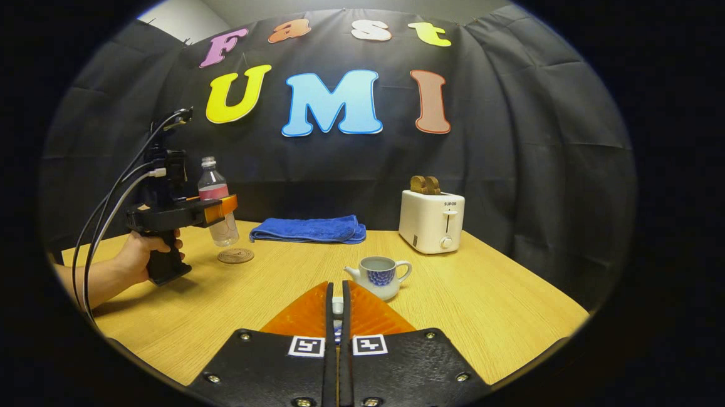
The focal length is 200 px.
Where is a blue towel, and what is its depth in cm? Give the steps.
Position in the image: (341, 230)
Endpoints: (252, 229), (365, 229)
Span in pixels = 365 - 252 = 113 px
Physical span ≈ 35.5 cm
Distance = focal length × physical span / span in pixels = 200 × 35.5 / 113 = 62.8 cm
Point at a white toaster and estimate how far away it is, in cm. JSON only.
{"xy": [430, 220], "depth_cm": 44.5}
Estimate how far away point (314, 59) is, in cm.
65.0
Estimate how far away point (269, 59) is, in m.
0.661
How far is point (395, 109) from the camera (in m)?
0.653
